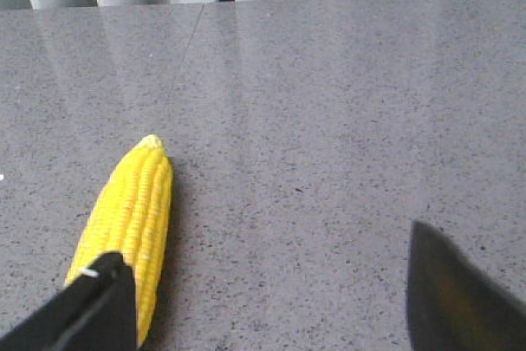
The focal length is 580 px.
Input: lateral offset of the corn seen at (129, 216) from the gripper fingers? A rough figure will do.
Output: 3in to the left
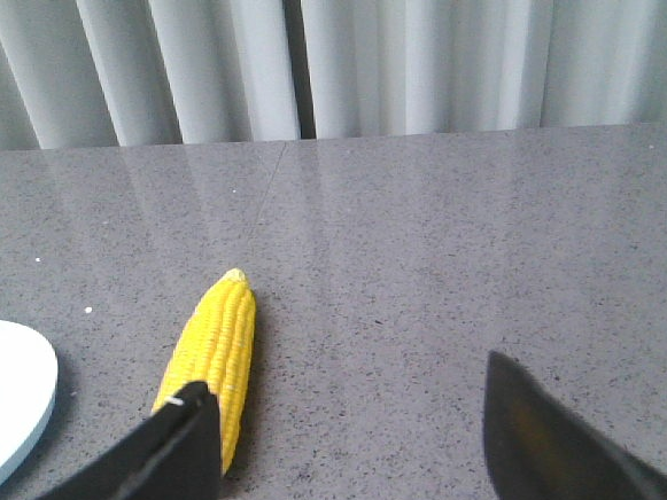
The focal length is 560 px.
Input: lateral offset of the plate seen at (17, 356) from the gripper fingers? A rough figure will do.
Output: 9in to the left
